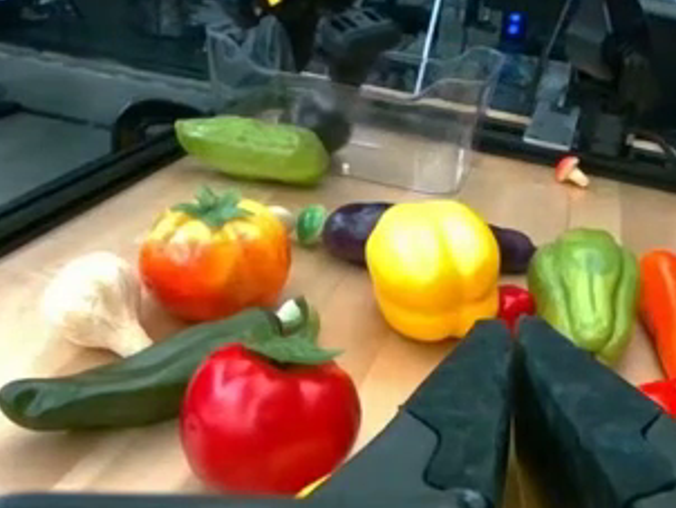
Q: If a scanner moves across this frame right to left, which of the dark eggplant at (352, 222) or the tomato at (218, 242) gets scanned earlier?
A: The dark eggplant
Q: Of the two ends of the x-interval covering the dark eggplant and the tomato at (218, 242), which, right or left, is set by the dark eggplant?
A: Right
